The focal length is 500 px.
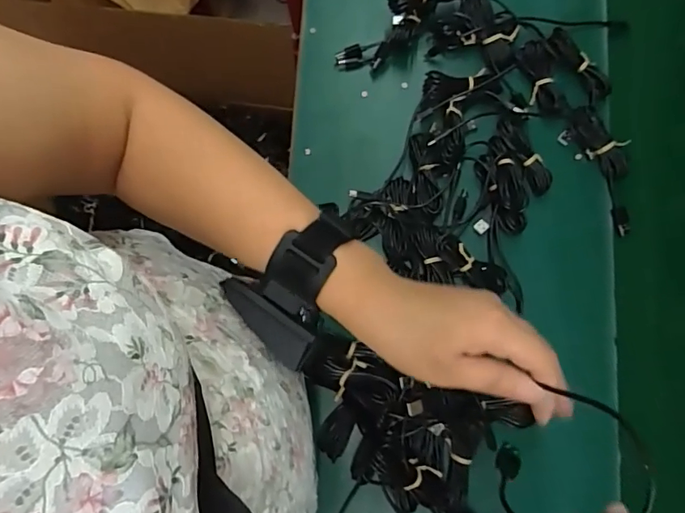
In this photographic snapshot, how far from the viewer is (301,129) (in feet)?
1.853

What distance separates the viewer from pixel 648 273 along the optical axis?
59.8 cm

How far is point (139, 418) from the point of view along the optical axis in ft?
0.547

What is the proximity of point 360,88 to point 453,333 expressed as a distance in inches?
15.16

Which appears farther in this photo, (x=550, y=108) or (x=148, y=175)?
(x=550, y=108)

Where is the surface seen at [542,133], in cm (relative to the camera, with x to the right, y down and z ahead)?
(22.1, -13.6, 55.4)

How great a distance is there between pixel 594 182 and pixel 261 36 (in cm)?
49.0

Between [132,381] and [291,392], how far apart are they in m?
0.203

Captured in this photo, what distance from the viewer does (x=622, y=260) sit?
0.620m

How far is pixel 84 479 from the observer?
0.152 m

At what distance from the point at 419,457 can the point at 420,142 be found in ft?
1.036

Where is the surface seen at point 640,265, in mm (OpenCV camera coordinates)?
(358, 11, 605)

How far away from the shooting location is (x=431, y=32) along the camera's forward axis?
22.80 inches

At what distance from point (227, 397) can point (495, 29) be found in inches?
18.65

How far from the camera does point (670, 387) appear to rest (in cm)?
57.6

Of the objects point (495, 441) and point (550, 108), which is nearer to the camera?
point (495, 441)

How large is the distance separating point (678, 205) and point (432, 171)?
296 mm

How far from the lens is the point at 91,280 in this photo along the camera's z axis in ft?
0.569

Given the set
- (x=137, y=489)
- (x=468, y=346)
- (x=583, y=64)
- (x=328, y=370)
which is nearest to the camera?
(x=137, y=489)

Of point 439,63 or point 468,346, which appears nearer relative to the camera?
point 468,346

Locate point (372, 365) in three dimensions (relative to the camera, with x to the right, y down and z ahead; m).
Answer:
(0.029, 0.107, 0.496)

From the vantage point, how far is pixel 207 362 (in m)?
0.305

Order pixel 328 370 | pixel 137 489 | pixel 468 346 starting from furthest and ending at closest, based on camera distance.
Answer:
pixel 328 370 → pixel 468 346 → pixel 137 489
